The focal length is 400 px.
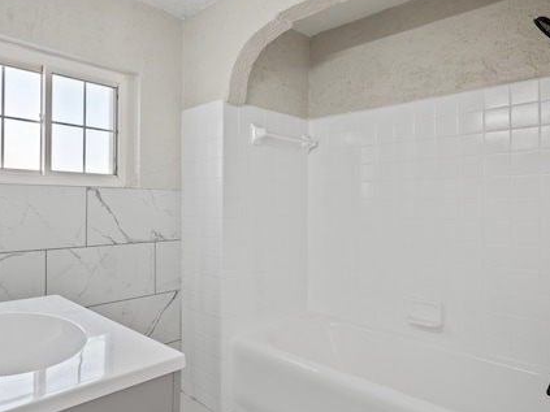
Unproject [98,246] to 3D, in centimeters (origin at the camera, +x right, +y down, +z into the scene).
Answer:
(-94, 21, 200)

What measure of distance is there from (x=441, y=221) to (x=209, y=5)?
1852 millimetres

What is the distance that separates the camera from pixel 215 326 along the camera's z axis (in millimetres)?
2257

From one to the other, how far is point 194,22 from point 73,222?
1443mm

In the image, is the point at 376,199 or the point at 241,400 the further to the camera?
the point at 376,199

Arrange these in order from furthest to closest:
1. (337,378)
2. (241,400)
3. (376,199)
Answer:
(376,199) > (241,400) > (337,378)

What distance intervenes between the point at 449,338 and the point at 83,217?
6.87 ft

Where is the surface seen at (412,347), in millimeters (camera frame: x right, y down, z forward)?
(767, 806, 2378)

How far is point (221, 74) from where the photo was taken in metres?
2.28

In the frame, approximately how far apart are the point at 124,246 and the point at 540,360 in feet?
7.14

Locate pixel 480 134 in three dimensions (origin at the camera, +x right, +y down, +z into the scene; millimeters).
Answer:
(1071, -381, 2256)

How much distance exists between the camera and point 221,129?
7.35 feet

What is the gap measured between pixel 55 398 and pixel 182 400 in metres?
1.83

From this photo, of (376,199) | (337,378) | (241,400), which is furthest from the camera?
(376,199)

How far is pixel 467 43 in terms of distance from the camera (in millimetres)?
2314

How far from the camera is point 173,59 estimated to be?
2.43 metres

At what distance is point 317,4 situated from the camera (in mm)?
1967

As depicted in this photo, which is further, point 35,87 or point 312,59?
point 312,59

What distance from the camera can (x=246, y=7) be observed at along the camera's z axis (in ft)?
7.10

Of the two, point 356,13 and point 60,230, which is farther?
point 356,13

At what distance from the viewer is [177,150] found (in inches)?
95.7

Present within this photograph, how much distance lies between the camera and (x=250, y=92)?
8.20 ft

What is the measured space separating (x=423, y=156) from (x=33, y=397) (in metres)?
2.28
